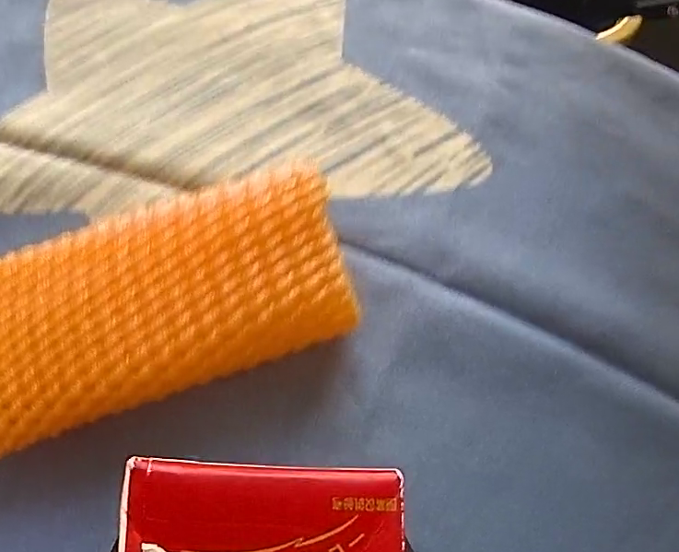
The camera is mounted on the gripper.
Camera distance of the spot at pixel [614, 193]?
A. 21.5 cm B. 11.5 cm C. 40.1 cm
A. 21.5 cm

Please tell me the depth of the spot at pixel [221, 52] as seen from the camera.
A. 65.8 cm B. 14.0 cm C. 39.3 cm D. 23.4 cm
D. 23.4 cm

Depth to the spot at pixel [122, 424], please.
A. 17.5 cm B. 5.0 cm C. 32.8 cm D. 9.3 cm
A. 17.5 cm

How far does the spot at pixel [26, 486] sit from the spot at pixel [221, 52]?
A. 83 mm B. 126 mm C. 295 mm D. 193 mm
D. 193 mm

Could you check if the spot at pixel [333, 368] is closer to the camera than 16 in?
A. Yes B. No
A. Yes

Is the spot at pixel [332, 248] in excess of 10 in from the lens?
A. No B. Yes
A. No

